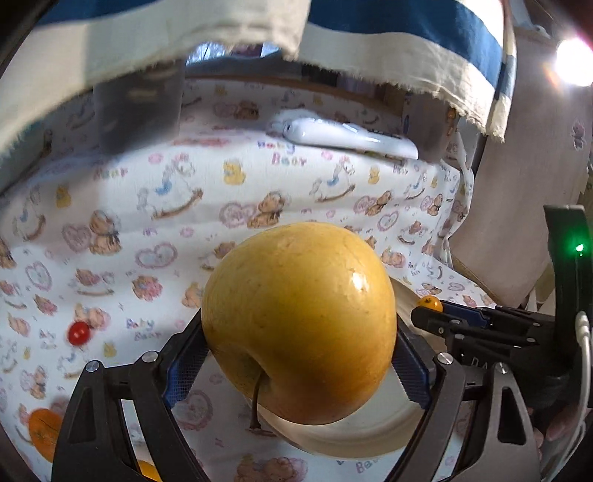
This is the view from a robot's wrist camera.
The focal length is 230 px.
Tell me the distance from the viewpoint to the white remote near (x=348, y=135).
[A] 31.0 cm [B] 17.6 cm
[B] 17.6 cm
Which of the point at (x=361, y=76) or the point at (x=464, y=281) is the shorter distance from the camera?
[A] the point at (x=464, y=281) [B] the point at (x=361, y=76)
[B] the point at (x=361, y=76)
between the point at (x=246, y=304) and the point at (x=162, y=332) which is further from camera
[A] the point at (x=246, y=304) [B] the point at (x=162, y=332)
[B] the point at (x=162, y=332)
please estimate depth for the point at (x=283, y=265)
[A] 3.5 cm [B] 7.2 cm
[B] 7.2 cm
Checking: how far is the point at (x=173, y=243) from my camera right now?
[A] 30.6 cm [B] 15.7 cm
[B] 15.7 cm
So how far away from us is the point at (x=306, y=308) in this picture?
[A] 10.3 cm [B] 6.7 cm [C] 24.4 cm [D] 15.8 cm
[B] 6.7 cm
The point at (x=246, y=304) to the white remote near (x=348, y=135), how far?
[A] 16.7 cm [B] 39.4 cm [C] 25.6 cm
[A] 16.7 cm
How far would I have to move to get from the point at (x=464, y=281) to the point at (x=283, y=265) in a straight line?
[A] 15.2 cm [B] 24.4 cm [C] 62.4 cm [D] 39.0 cm
[D] 39.0 cm
